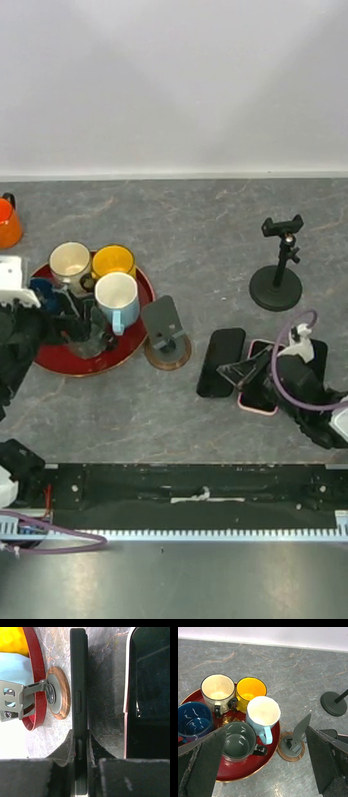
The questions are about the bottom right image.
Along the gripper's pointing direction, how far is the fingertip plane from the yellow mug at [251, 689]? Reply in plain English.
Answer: The gripper's remaining advance to be level with the yellow mug at [251, 689] is 25.5 centimetres.
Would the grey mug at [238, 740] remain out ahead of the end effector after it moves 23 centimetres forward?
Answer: No.
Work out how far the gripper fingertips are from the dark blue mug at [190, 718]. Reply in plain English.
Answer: The distance from the fingertips to the dark blue mug at [190, 718] is 29.0 centimetres.
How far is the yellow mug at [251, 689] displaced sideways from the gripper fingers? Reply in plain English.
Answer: Laterally, the yellow mug at [251, 689] lies away from the gripper tips by 4.9 centimetres left.
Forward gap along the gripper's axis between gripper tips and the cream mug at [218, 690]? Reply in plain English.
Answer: The gripper's remaining advance to be level with the cream mug at [218, 690] is 23.8 centimetres.
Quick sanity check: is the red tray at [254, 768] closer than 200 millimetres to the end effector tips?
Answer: No.
